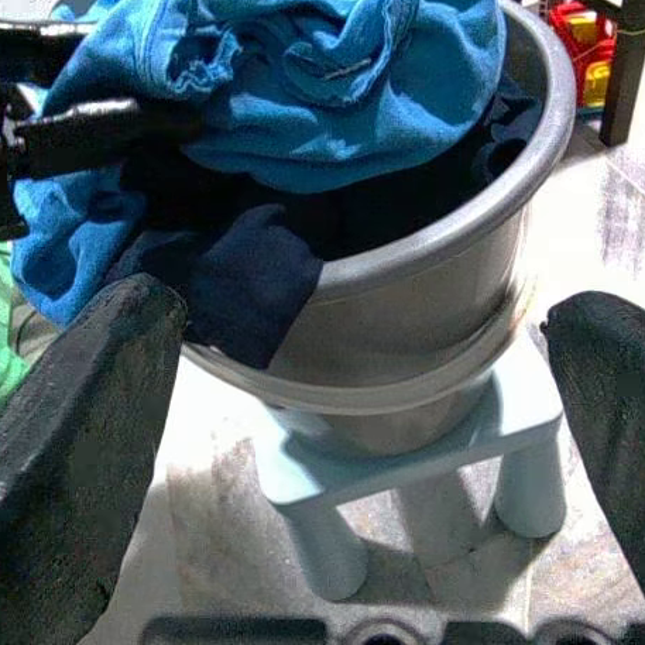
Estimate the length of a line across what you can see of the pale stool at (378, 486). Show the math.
True size ≈ 27.4 cm
Opposite edges: (282, 517), (556, 429)
Apparent size = √((556 − 282)² + (517 − 429)²) = 288 px
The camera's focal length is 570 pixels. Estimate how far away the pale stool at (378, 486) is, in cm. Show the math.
Depth = focal length × true size ÷ apparent size = 570 × 27.4 ÷ 288 = 54.2 cm
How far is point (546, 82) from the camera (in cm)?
31.7
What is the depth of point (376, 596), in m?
0.697
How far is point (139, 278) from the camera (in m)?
0.095
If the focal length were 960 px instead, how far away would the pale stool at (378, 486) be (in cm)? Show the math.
Depth = focal length × true size ÷ apparent size = 960 × 27.4 ÷ 288 = 91.3 cm
